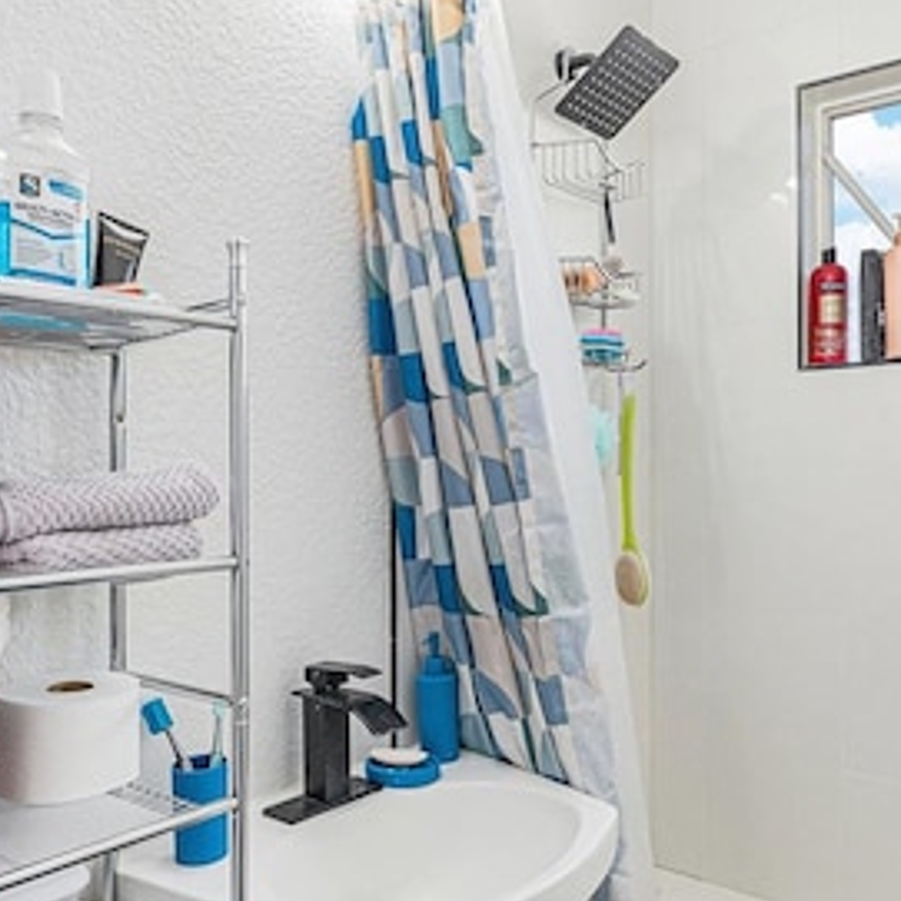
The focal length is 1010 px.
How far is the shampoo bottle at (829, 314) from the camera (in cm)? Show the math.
Edge pixels: (827, 246), (826, 367)
True span ~ 22.8 cm
Apparent span = sqrt((827 - 826)**2 + (367 - 246)**2) = 121 px
Depth = focal length * true span / apparent span = 1010 * 22.8 / 121 = 190.3 cm
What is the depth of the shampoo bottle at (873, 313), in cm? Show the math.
Edge pixels: (871, 249), (871, 365)
True span ~ 21.6 cm
Apparent span = 365 - 249 = 116 px
Depth = focal length * true span / apparent span = 1010 * 21.6 / 116 = 188.1 cm
